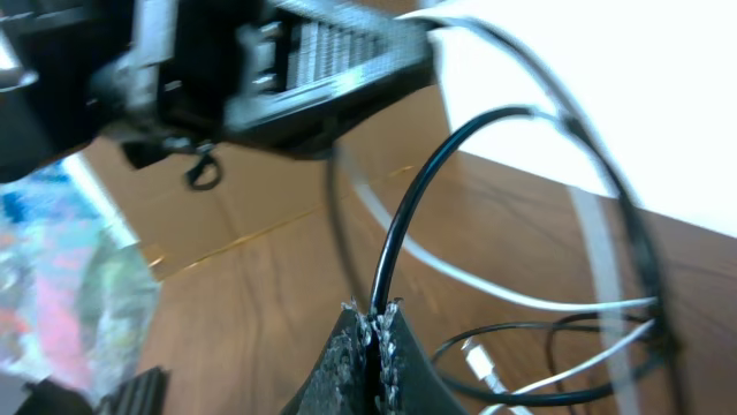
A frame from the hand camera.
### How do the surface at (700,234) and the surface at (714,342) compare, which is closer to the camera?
the surface at (714,342)

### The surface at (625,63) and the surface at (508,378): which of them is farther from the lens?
the surface at (625,63)

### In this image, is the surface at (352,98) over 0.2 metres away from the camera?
nope

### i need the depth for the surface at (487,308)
about 0.475 metres

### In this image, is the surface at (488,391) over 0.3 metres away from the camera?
yep

